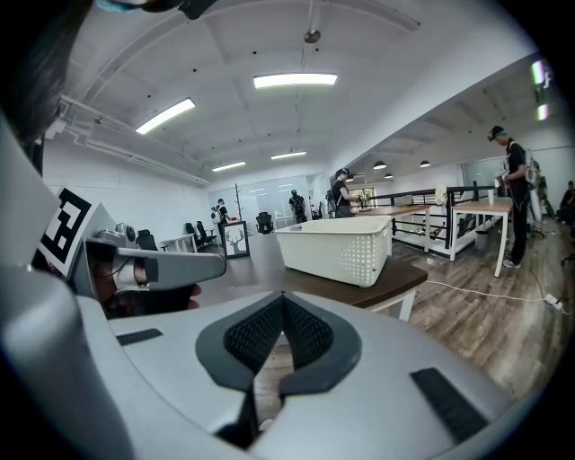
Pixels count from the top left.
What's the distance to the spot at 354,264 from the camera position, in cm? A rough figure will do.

It's roughly 30cm from the lens.

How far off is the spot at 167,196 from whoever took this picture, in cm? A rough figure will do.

Close to 343cm.

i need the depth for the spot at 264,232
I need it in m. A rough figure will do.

Depth: 4.61m.

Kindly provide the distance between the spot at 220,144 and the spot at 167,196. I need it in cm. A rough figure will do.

I'd say 247cm.

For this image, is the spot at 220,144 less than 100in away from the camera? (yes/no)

no

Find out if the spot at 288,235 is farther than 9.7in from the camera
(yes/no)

yes

